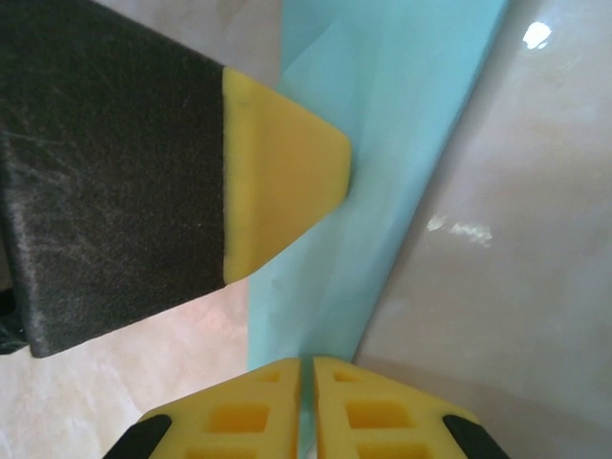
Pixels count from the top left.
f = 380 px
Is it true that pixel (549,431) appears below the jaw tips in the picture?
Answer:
Yep.
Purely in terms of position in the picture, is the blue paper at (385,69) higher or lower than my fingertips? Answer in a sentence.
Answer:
In the picture, the blue paper at (385,69) appears higher than the fingertips.
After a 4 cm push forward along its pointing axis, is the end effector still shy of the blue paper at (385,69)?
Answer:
Nope
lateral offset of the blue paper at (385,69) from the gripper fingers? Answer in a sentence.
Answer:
The left/right displacement of the blue paper at (385,69) relative to the tool tip is 0.7 in to the right.
